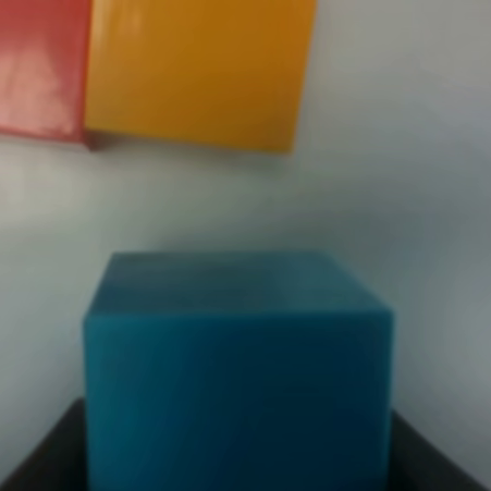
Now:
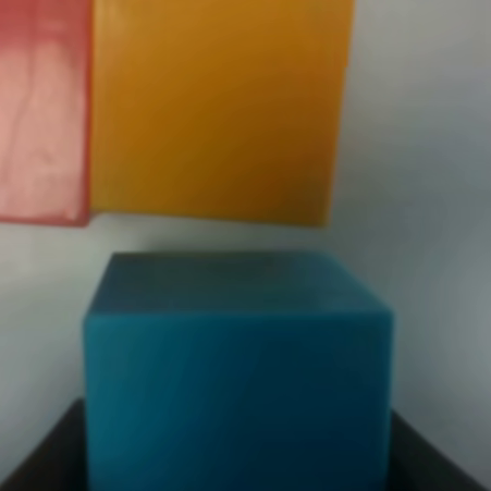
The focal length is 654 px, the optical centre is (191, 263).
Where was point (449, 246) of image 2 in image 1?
[404, 196]
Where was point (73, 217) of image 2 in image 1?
[69, 131]
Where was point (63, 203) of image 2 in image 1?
[60, 117]
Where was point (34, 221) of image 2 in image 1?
[34, 133]
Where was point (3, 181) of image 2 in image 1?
[8, 95]
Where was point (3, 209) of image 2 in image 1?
[7, 120]
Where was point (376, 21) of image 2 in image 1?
out of view
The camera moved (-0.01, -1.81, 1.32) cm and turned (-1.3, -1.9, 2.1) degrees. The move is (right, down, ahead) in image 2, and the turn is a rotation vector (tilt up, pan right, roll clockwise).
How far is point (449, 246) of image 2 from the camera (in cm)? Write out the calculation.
Match in image 1: (404, 196)
Lens distortion: small
With the camera's turn undone = (404, 196) rotated by (1.3, 1.9, -2.1) degrees = (426, 172)
Parallax in y = 172 − 246 = -74 px
Pixels from centre = 172 − 263 = -91 px
Depth = (focal length × move down − pixels from centre × move ahead) ÷ parallax = (654 × (-1.81) − (-91) × 1.32) ÷ (-74) = (-1183.74 − (-120.12)) ÷ (-74) = -1063.62 ÷ (-74) = 14.4 cm
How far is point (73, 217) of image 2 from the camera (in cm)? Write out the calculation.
Match in image 1: (69, 131)
Lens distortion: small
With the camera's turn undone = (69, 131) rotated by (1.3, 1.9, -2.1) degrees = (86, 120)
Parallax in y = 120 − 217 = -97 px
Pixels from centre = 120 − 263 = -143 px
Depth = (focal length × move down − pixels from centre × move ahead) ÷ parallax = (654 × (-1.81) − (-143) × 1.32) ÷ (-97) = (-1183.74 − (-188.76)) ÷ (-97) = -994.98 ÷ (-97) = 10.3 cm
